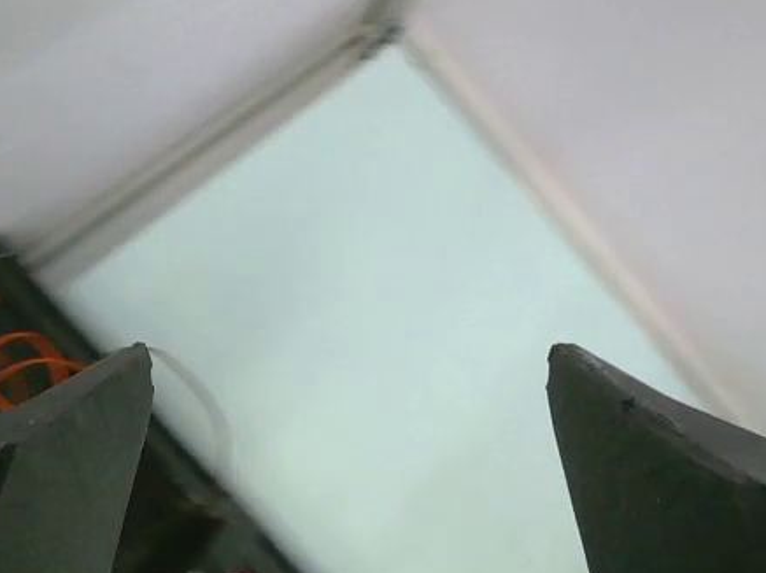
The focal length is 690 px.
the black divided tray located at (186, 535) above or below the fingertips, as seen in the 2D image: below
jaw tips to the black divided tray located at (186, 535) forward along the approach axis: 69 mm
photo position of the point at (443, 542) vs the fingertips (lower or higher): lower
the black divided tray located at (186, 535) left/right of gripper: left
